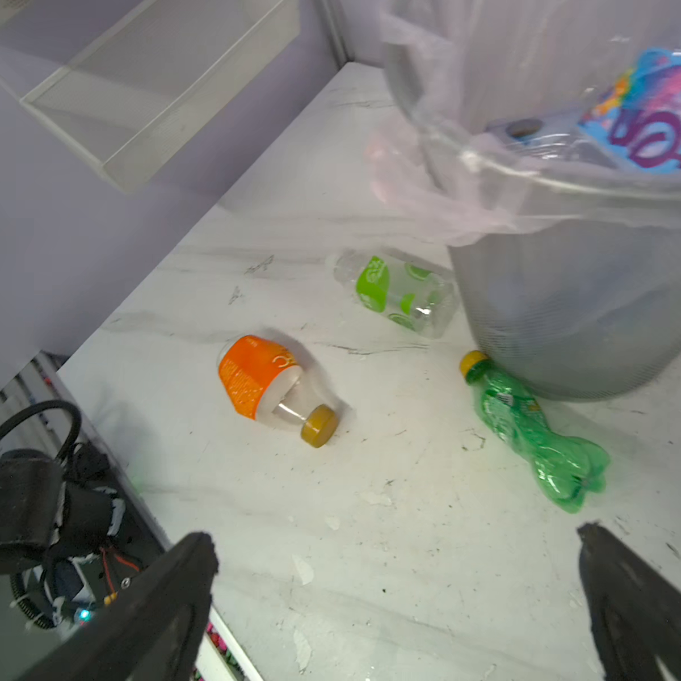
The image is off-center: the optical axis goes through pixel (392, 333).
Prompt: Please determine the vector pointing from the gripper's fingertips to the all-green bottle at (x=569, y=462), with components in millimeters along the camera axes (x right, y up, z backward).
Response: (132, -41, -186)

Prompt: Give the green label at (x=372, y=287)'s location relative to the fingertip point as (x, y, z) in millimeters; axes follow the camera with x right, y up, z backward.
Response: (-19, 93, -322)

